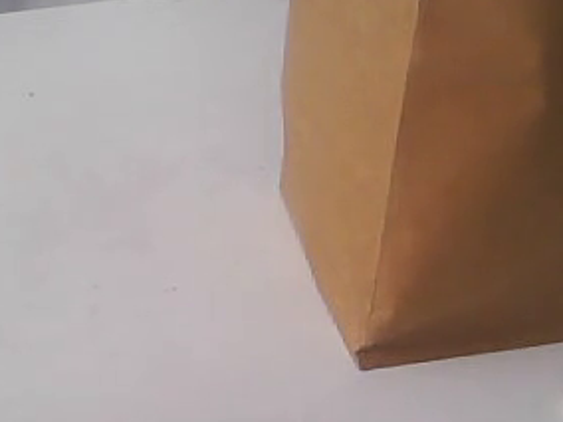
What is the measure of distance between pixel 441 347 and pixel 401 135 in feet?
0.340

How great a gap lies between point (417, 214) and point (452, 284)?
1.51 inches

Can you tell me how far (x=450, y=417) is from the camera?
0.371 m

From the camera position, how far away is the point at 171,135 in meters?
0.556

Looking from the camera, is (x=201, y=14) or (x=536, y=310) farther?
(x=201, y=14)

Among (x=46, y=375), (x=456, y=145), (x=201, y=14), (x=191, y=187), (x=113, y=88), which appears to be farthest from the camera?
(x=201, y=14)

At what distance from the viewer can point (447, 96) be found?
325 mm

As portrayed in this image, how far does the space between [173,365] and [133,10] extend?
38.9cm

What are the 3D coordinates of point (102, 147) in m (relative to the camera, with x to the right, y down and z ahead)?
(-0.100, -0.035, 0.542)

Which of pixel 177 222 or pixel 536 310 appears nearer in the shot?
pixel 536 310

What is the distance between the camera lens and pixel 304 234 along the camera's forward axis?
45.8cm

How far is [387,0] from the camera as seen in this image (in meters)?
0.334

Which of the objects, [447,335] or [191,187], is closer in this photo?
[447,335]

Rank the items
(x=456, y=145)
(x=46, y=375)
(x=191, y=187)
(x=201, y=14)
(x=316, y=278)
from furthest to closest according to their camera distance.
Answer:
(x=201, y=14) → (x=191, y=187) → (x=316, y=278) → (x=46, y=375) → (x=456, y=145)

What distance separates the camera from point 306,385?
384mm

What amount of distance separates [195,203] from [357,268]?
0.134 metres

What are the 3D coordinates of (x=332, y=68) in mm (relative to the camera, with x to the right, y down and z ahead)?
(20, -57, 395)

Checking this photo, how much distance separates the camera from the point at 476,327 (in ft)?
1.292

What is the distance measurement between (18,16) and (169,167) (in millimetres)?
239

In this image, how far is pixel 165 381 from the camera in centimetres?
38.4

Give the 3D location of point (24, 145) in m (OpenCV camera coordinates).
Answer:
(-0.143, -0.036, 0.542)

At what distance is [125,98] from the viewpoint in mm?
594

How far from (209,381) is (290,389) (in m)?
0.033
